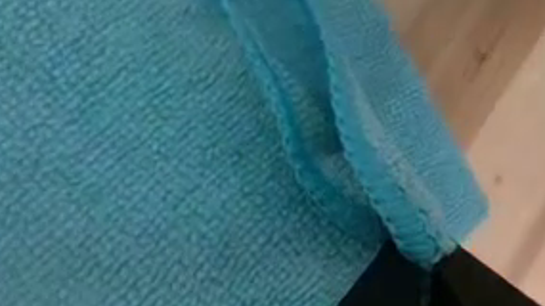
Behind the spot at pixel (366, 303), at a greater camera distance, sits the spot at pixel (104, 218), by 4 centimeters.
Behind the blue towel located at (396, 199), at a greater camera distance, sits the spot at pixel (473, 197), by 5 centimeters.
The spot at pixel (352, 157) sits 11 centimeters from the camera.
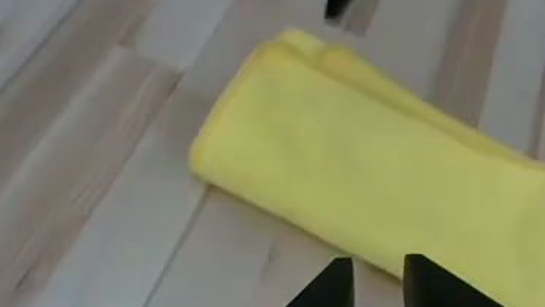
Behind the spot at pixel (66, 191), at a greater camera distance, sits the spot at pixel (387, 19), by 8 centimeters.
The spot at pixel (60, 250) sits 23 centimeters from the camera.
